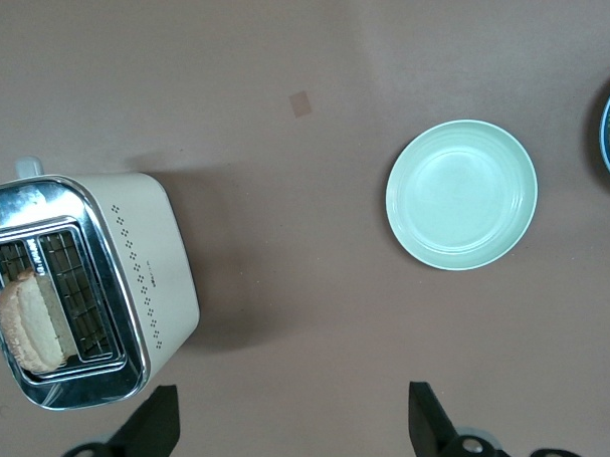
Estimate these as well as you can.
Prompt: Say someone nudges the toaster straight toward the middle of the picture. Would it slide left or right?
Response: Right

Prompt: Should someone behind the camera, looking the same way, grab the toaster with their right or left hand to avoid reaching across their body?
Response: Left

